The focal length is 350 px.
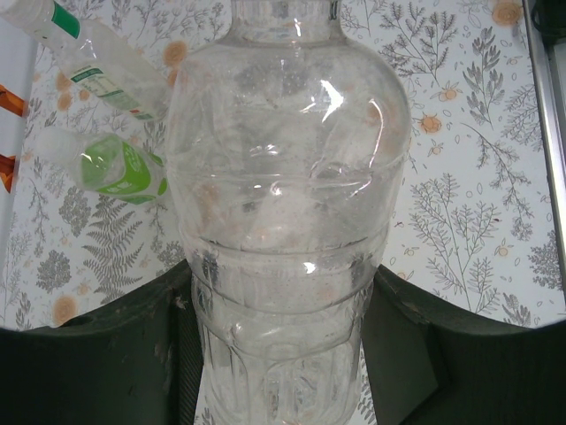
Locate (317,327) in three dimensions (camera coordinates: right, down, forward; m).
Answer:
(0.009, 0.027, 0.081)

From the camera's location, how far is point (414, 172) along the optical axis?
36.4 cm

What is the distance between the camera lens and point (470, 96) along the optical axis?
361 mm

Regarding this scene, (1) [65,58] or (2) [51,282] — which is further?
(2) [51,282]

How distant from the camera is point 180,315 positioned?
10.4cm

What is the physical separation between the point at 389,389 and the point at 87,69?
0.41m

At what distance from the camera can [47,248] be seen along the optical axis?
19.55 inches

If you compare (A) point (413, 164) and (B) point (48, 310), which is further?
(B) point (48, 310)

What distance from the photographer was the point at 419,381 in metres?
0.07

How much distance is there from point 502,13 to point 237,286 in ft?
1.46

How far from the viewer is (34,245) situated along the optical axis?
1.659ft

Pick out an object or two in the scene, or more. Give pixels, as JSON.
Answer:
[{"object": "clear bottle", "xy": [283, 212]}]

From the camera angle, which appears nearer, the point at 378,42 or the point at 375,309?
the point at 375,309

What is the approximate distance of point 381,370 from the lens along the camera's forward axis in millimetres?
102

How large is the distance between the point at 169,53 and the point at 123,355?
20.21 inches

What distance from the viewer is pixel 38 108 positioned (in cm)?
55.6

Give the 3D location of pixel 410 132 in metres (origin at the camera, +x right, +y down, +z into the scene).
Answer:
(0.142, -0.087, 0.373)

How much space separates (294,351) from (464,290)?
0.31m
